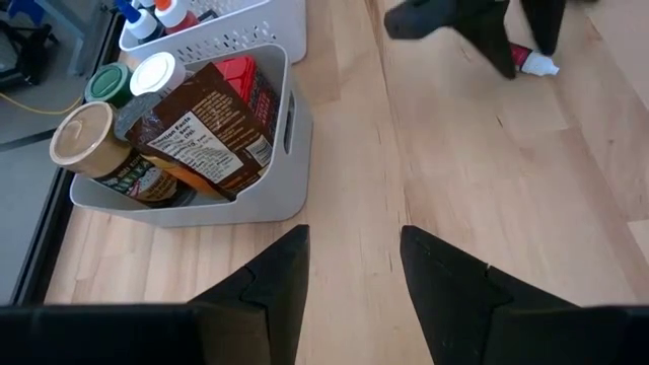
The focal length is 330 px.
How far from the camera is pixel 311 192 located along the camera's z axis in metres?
0.301

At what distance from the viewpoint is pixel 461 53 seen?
1.034ft

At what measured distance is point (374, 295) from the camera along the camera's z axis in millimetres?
248

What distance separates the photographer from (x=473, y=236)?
0.244 metres

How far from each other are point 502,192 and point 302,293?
0.213m

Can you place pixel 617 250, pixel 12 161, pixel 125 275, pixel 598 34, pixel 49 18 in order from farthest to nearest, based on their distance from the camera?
pixel 49 18
pixel 12 161
pixel 125 275
pixel 598 34
pixel 617 250

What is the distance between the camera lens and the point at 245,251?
29.7cm

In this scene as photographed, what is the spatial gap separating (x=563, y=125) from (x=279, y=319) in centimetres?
28.3

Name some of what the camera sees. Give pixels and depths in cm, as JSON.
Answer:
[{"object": "grey bin", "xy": [274, 193], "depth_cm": 24.6}]

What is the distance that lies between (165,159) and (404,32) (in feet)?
0.647

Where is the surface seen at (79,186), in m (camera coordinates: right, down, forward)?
(-0.210, 0.000, 0.276)

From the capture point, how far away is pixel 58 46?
244.8 centimetres

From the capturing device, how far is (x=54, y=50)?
2.447 meters

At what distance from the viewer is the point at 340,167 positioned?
0.303 m

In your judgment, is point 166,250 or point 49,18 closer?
point 166,250

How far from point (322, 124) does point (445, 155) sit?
4.80 inches

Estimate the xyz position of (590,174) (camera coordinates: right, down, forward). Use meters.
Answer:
(0.192, -0.008, 0.237)

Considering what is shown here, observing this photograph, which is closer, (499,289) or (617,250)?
(499,289)
